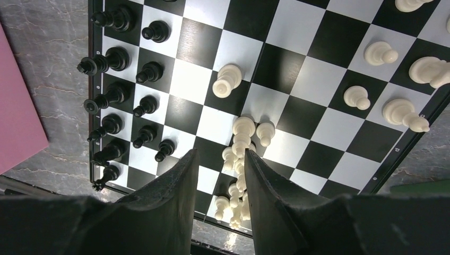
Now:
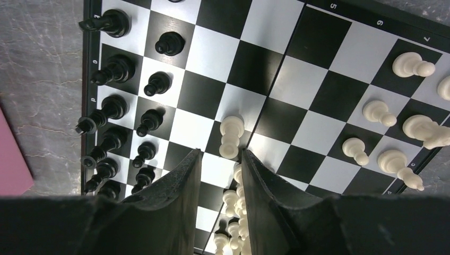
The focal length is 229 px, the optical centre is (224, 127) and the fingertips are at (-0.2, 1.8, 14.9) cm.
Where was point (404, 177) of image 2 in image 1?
[409, 122]
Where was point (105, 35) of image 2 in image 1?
out of view
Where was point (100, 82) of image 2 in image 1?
[99, 22]
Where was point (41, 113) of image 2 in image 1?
[54, 73]
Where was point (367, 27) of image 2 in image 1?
out of view
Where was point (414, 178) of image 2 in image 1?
[418, 121]
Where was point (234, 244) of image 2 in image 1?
[233, 203]
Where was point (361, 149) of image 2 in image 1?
[362, 94]
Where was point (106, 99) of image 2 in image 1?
[110, 49]
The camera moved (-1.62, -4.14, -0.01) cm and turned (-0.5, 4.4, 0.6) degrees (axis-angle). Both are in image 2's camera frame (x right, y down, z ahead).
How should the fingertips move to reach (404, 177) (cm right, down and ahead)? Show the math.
Match in image 1: (409, 122)
Lens distortion: small
Without the rotation = (409, 122) rotated by (0.5, -4.4, -0.6) degrees = (382, 119)
Parallax in y = 119 - 177 = -58 px
Pixels from centre = 119 - 127 = -8 px
Depth = (focal length * move down - pixels from centre * move ahead) / parallax = (229 * (-4.14) - (-8) * (-0.01)) / (-58) = (-948.06 - 0.08) / (-58) = -948.14 / (-58) = 16.3 cm
Right of the camera: about 13.0 cm
Down from the camera: about 3.5 cm
From the fingertips = (right, down, depth) - fingertips = (13.0, 3.5, 16.3) - (-0.2, 1.8, 14.9) = (13.2, 1.7, 1.4) cm
Is that point where the fingertips would close? no
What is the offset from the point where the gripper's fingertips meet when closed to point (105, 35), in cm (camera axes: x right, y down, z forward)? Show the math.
Match in image 1: out of view, so can't triangulate
Depth by eye: about 16.1 cm
Right of the camera = (x - centre x) * depth / focal length = (105 - 224) * 16.1 / 229 = -8.4 cm
Down from the camera = (y - centre y) * depth / focal length = (35 - 127) * 16.1 / 229 = -6.5 cm
From the fingertips = (right, down, depth) - fingertips = (-8.4, -6.5, 16.1) - (-0.2, 1.8, 14.9) = (-8.2, -8.3, 1.2) cm
Is that point where the fingertips would close? no
